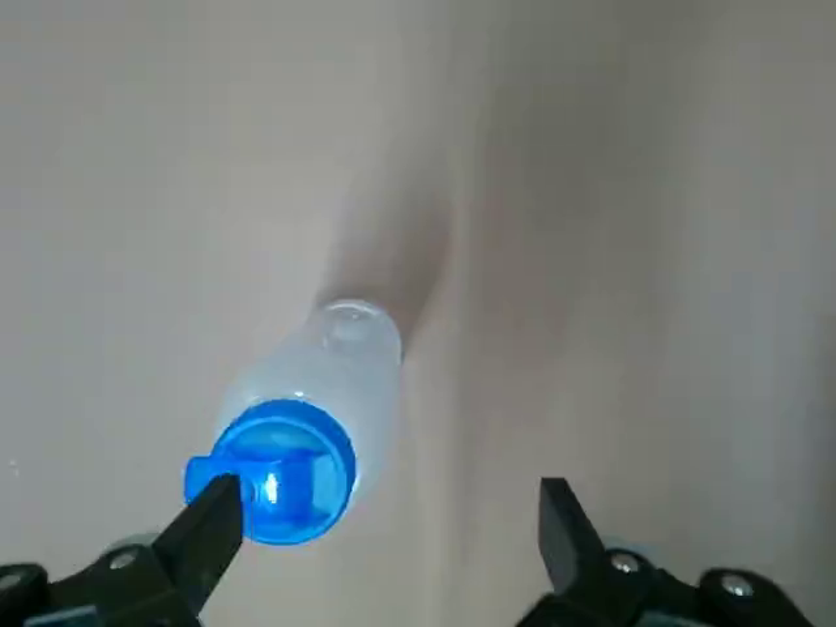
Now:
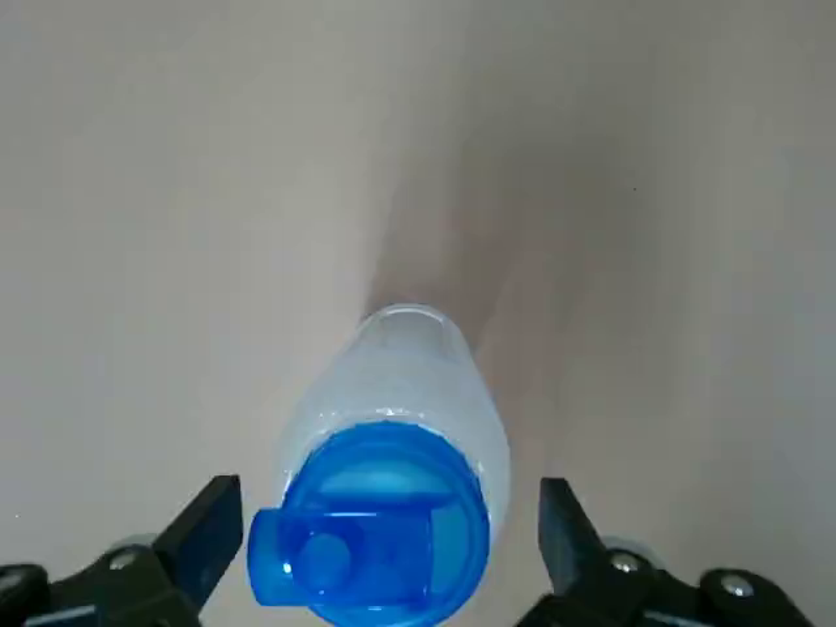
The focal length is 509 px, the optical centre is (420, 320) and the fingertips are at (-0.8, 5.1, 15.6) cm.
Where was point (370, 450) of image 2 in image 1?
[274, 417]
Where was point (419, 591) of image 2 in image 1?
[303, 512]
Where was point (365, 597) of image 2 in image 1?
[267, 516]
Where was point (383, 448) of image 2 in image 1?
[283, 417]
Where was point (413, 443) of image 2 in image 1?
[303, 414]
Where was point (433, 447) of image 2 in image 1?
[316, 417]
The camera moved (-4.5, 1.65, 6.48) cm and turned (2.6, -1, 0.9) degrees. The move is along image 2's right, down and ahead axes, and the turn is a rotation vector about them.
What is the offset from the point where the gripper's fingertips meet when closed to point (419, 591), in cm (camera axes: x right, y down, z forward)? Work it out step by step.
Same point in image 1: (303, 512)
Lens distortion: small
Corrected for the turn = (303, 512) rotated by (-2.6, 1, -0.9) degrees = (313, 540)
Shift in x = 313 - 419 = -106 px
Pixels from centre = 313 - 420 = -107 px
Depth = (focal length × move right - pixels from centre × move ahead) / shift = (509 × (-4.5) - (-107) × 6.48) / (-106) = (-2290.5 - (-693.36)) / (-106) = -1597.14 / (-106) = 15.1 cm
Right of the camera = (x - centre x) × depth / focal length = (419 - 420) × 15.1 / 509 = 0.0 cm
Down from the camera = (y - centre y) × depth / focal length = (591 - 320) × 15.1 / 509 = 8.0 cm
From the fingertips = (right, down, depth) - fingertips = (0.0, 8.0, 15.1) - (-0.8, 5.1, 15.6) = (0.8, 2.9, -0.5) cm
Between the fingers? no
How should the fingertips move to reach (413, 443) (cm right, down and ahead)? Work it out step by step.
Same point in image 1: (303, 414)
Lens distortion: small
Corrected for the turn = (303, 414) rotated by (-2.6, 1, -0.9) degrees = (313, 439)
Shift in x = 313 - 413 = -100 px
Pixels from centre = 313 - 420 = -107 px
Depth = (focal length × move right - pixels from centre × move ahead) / shift = (509 × (-4.5) - (-107) × 6.48) / (-100) = (-2290.5 - (-693.36)) / (-100) = -1597.14 / (-100) = 16.0 cm
Right of the camera = (x - centre x) × depth / focal length = (413 - 420) × 16.0 / 509 = -0.2 cm
Down from the camera = (y - centre y) × depth / focal length = (443 - 320) × 16.0 / 509 = 3.9 cm
From the fingertips = (right, down, depth) - fingertips = (-0.2, 3.9, 16.0) - (-0.8, 5.1, 15.6) = (0.6, -1.2, 0.4) cm
Between the fingers? maybe
